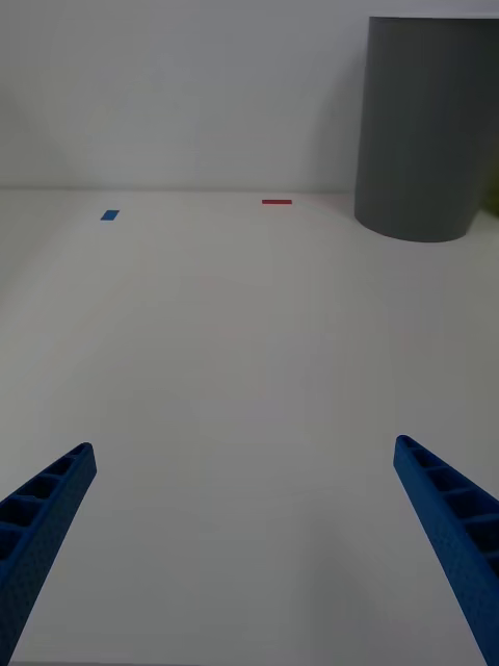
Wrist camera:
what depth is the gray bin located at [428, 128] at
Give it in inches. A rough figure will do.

About 17 inches.

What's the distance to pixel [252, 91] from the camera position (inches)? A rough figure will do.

It's about 22 inches away.

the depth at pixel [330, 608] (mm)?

194 millimeters.

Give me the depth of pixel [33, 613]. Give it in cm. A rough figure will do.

About 19 centimeters.

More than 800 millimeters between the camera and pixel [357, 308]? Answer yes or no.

no

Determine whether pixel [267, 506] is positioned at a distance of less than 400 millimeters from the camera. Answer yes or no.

yes

